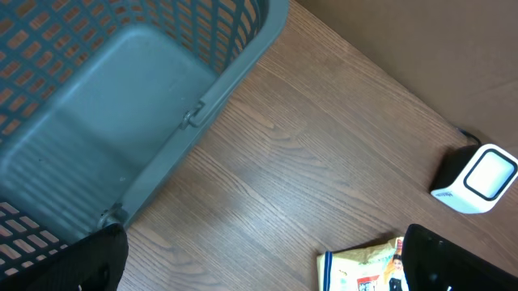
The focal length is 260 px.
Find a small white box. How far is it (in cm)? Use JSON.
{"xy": [475, 178], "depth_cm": 47.7}
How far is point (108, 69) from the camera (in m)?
0.46
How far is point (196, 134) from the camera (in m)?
0.20
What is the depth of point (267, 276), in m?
0.46
